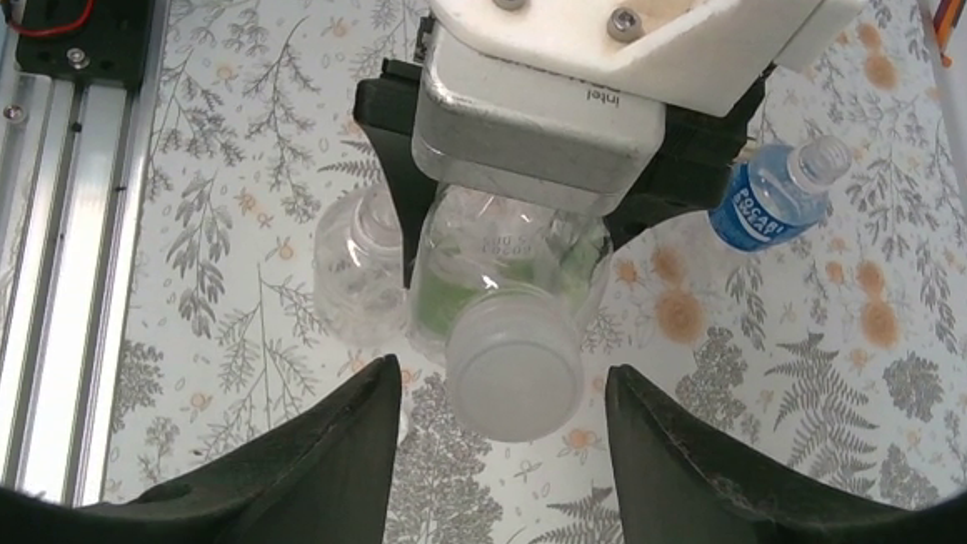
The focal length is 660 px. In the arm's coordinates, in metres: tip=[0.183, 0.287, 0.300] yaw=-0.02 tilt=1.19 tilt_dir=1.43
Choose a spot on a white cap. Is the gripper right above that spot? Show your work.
White cap: pixel (509, 372)
Where the gripper would land: (502, 378)
Error right in the image ≈ 0.000 m
Error up in the image ≈ 0.001 m
Image right, in the arm's axes = (cos(yaw), sin(yaw)) = (cos(-0.02), sin(-0.02)) = (1.000, -0.020)
Image up, in the arm's axes = (-sin(yaw), cos(yaw)) = (0.020, 1.000)
Move = error right × image right + error up × image up = 0.000 × (1.000, -0.020) + 0.001 × (0.020, 1.000) = (0.000, 0.001) m
Goal = tip + move = (0.183, 0.287) + (0.000, 0.001) = (0.183, 0.288) m
Distance to move = √(0.000² + 0.001²) = 0.001 m
Lined up (within 0.02 m)? 0.001 < 0.02, so yes
